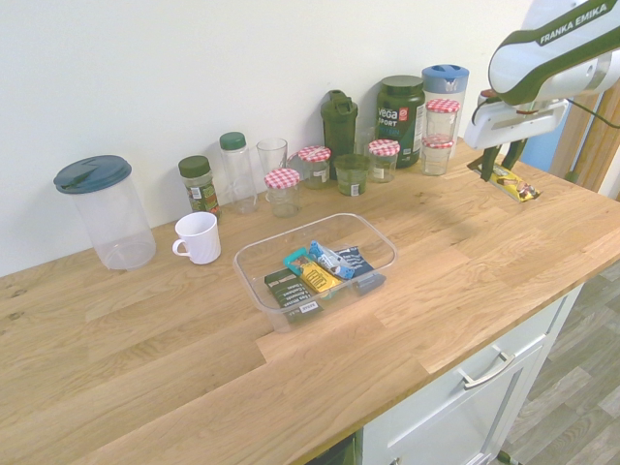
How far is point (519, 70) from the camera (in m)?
0.511
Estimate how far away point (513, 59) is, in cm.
51.5
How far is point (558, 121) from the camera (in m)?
0.728
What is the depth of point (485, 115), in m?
0.662
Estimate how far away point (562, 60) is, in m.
0.456
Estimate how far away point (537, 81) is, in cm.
50.1
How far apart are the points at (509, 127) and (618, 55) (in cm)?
19.7
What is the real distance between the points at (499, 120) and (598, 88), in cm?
15.7
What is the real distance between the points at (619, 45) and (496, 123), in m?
0.278
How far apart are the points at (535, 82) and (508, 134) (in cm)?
21.6
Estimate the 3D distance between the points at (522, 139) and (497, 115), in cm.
11.5
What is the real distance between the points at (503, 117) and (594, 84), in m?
0.154
